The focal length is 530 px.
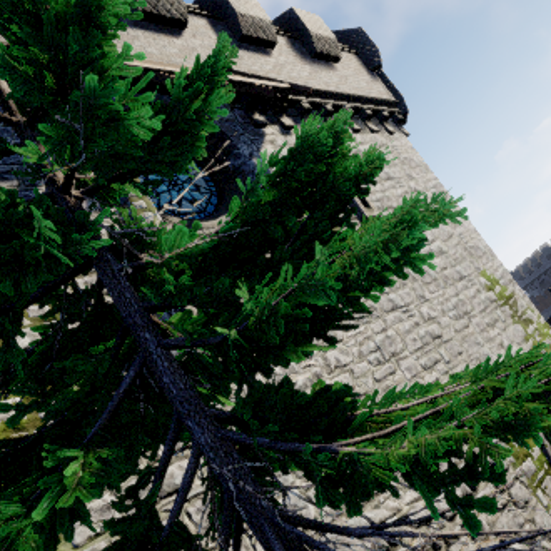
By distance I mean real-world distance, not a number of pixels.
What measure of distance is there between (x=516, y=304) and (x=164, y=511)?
38.9 feet

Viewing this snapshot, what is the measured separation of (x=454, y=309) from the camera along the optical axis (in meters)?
13.2

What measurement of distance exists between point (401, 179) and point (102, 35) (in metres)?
13.2

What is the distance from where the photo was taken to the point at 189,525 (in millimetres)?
7277

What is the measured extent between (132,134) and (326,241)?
1.61 metres

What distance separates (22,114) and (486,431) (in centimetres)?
430

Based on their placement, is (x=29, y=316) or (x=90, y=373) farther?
(x=29, y=316)

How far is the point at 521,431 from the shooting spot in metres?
2.39

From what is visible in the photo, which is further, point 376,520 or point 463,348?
point 463,348

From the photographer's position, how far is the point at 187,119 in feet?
15.3

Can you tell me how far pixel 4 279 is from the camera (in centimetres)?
348

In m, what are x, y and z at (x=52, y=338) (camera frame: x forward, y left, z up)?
(5.03, 1.81, -0.49)

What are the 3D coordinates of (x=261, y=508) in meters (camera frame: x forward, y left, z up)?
(3.77, 0.05, -1.52)

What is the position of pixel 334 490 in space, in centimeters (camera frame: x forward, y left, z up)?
(349, -41, -134)

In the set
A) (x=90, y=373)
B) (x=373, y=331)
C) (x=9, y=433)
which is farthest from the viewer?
(x=373, y=331)

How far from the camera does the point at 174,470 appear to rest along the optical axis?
7.57m

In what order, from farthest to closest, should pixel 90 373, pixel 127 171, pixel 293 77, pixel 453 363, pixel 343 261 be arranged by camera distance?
pixel 293 77 > pixel 453 363 > pixel 127 171 > pixel 90 373 > pixel 343 261

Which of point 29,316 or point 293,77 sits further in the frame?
point 293,77

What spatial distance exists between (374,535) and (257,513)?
0.79 metres

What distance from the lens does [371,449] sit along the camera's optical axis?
315 cm

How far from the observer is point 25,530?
314 centimetres

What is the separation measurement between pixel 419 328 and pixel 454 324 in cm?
141

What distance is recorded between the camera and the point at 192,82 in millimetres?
4672
